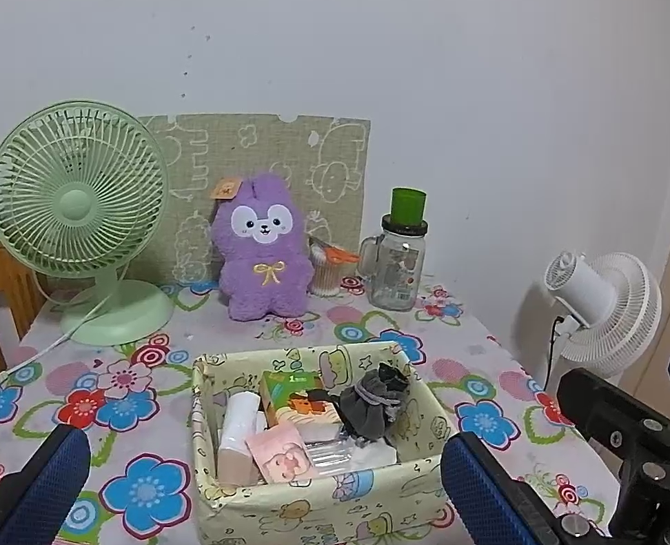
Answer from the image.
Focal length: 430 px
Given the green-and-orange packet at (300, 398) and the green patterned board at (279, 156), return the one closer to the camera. The green-and-orange packet.
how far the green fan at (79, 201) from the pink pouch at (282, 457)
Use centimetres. Roughly 32.7 centimetres.
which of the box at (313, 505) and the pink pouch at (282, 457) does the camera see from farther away The pink pouch.
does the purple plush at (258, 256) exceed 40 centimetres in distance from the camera Yep.
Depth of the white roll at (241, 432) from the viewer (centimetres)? Roughly 30.6 centimetres.
